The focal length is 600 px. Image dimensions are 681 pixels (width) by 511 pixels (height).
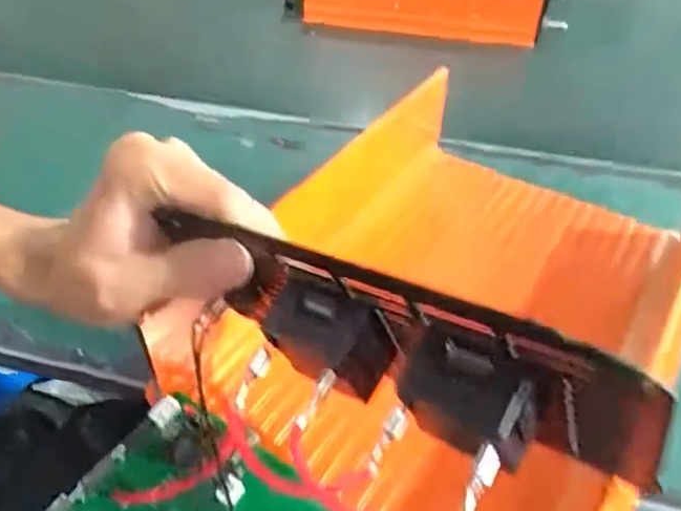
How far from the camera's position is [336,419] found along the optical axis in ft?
0.711

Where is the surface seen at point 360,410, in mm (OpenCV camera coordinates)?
(7, 57, 214)

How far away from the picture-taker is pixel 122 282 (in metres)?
0.213

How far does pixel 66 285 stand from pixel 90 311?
13 mm

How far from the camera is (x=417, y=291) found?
16.0 cm

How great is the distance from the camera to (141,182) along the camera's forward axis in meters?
0.220

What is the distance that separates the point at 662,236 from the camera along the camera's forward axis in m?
0.392

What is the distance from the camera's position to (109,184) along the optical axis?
0.229 metres

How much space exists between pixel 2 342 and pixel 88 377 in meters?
0.057

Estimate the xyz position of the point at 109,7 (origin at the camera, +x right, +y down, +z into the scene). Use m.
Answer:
(-0.543, -0.579, 1.418)

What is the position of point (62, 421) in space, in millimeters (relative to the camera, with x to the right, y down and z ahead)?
(-232, 139, 487)

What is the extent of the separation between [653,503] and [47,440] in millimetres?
426

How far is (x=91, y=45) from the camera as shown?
1.476 meters

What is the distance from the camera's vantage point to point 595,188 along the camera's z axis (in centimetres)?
46.6

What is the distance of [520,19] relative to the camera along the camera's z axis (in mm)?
674
